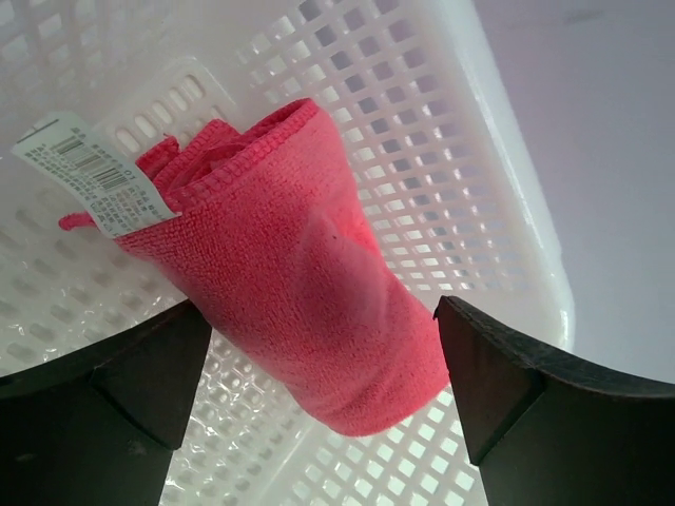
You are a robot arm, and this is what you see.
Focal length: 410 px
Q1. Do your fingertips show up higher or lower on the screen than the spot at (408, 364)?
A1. higher

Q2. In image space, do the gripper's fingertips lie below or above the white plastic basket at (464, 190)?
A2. below

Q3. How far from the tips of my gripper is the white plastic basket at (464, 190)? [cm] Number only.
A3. 8.5

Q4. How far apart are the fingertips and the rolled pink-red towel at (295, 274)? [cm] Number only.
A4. 2.9

